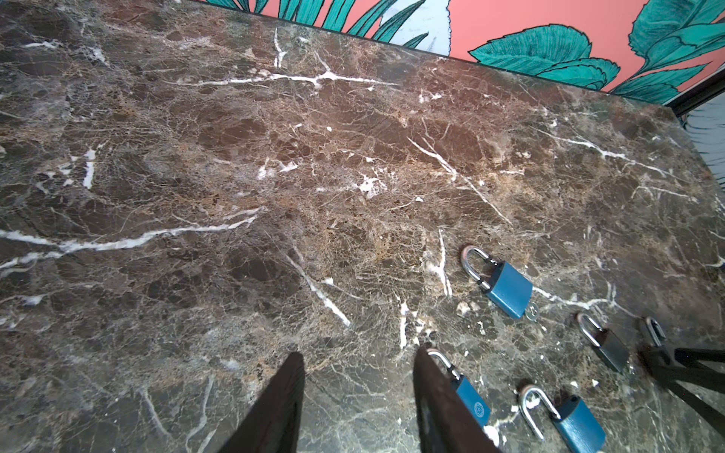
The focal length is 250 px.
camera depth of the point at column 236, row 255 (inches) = 9.2
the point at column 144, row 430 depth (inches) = 7.0
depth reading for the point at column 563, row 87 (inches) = 18.9
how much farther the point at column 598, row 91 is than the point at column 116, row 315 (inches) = 12.0
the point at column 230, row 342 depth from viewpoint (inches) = 8.2
